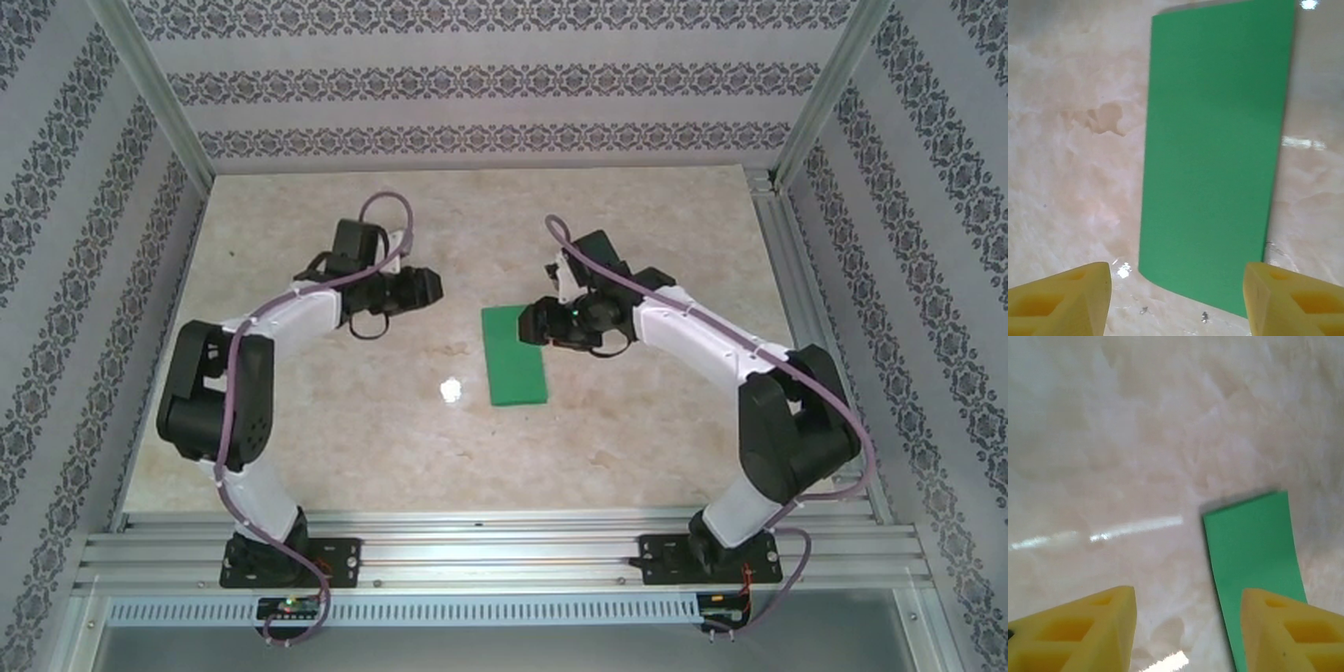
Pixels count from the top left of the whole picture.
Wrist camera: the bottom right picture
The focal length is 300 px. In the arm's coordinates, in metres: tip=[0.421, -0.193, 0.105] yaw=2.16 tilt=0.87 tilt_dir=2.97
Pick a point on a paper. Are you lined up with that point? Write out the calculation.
Paper: pixel (1252, 551)
Spot straight below the gripper: (1086, 571)
Error right in the image ≈ 0.131 m
Error up in the image ≈ 0.006 m
Image right, in the arm's axes = (cos(yaw), sin(yaw)) = (cos(2.16), sin(2.16)) = (-0.556, 0.831)
Image up, in the arm's axes = (-sin(yaw), cos(yaw)) = (-0.831, -0.556)
Move = error right · image right + error up · image up = 0.131 · (-0.556, 0.831) + 0.006 · (-0.831, -0.556) = (-0.078, 0.106) m
Goal = tip + move = (0.421, -0.193) + (-0.078, 0.106) = (0.343, -0.087) m
Distance to move = √((-0.078)² + 0.106²) = 0.132 m
Lined up (within 0.02 m)? 0.132 ≥ 0.02, so no
